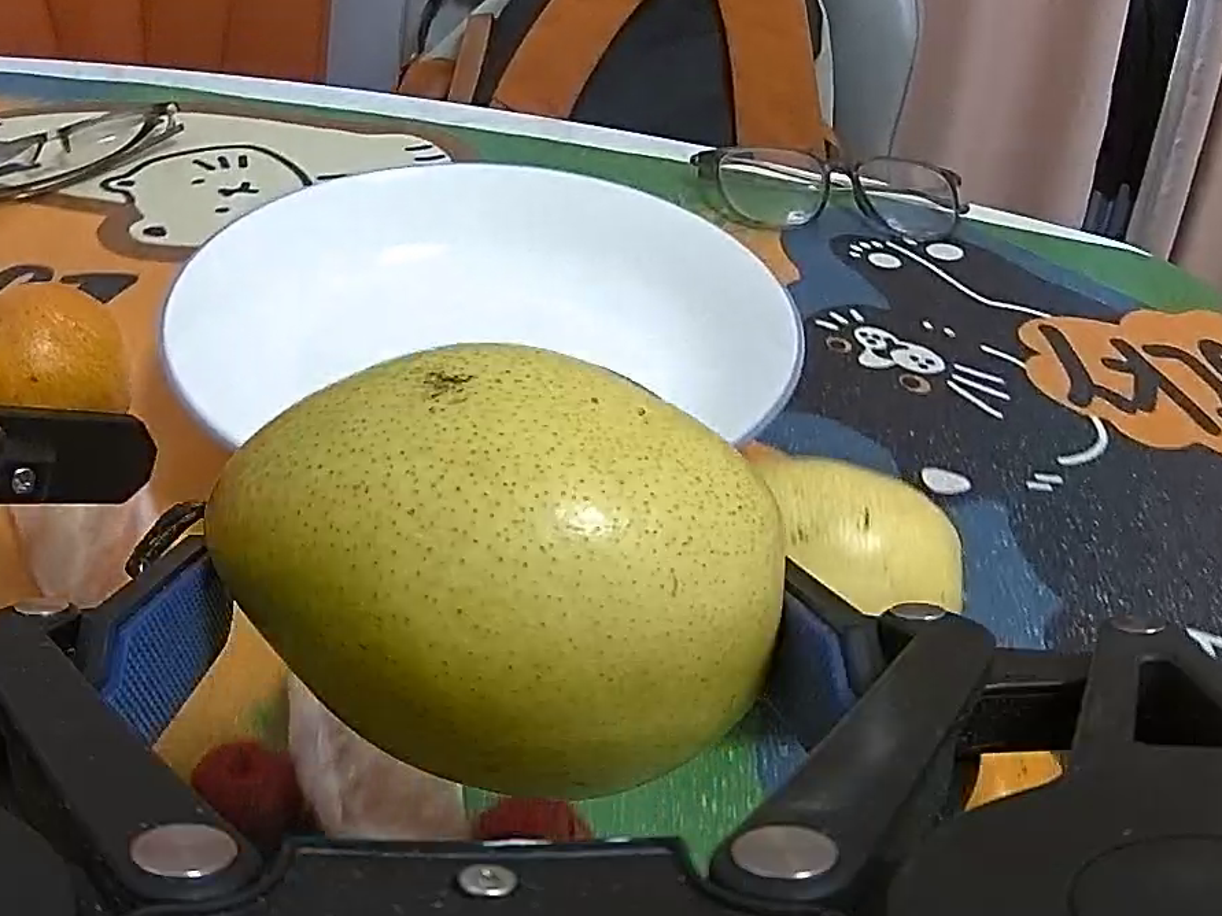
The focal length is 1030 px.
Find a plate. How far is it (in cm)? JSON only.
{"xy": [477, 284], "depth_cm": 39.0}
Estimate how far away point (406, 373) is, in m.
0.120
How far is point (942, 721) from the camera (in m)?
0.072
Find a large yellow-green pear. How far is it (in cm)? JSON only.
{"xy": [497, 564], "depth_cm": 10.2}
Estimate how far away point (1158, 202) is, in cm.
139.8
